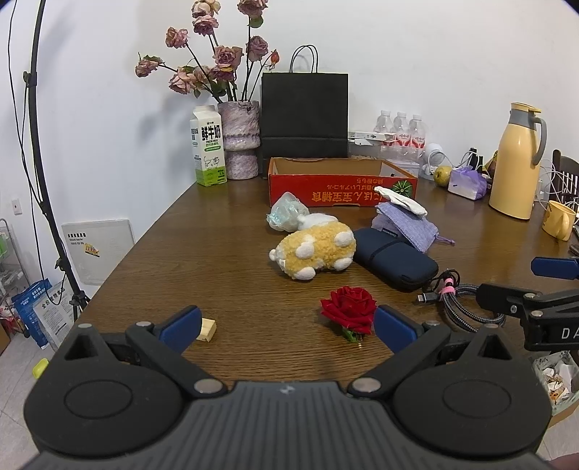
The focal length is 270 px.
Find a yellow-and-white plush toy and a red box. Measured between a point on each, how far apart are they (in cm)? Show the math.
Yellow-and-white plush toy: pixel (322, 243), depth ≈ 32.5 cm
Red box: pixel (324, 182), depth ≈ 54.1 cm
Difference in the image plane ≈ 12.9 cm
Depth difference = 54.1 − 32.5 = 21.6 cm
Straight-line distance = √(difference in the image plane² + depth difference²) = √(12.9² + 21.6²) = 25.2 cm
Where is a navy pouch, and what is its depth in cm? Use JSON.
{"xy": [384, 253], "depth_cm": 33.5}
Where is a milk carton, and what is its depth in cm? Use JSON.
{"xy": [206, 121], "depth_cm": 67.3}
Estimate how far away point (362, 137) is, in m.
0.754
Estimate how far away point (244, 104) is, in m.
0.693
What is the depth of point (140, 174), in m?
0.885
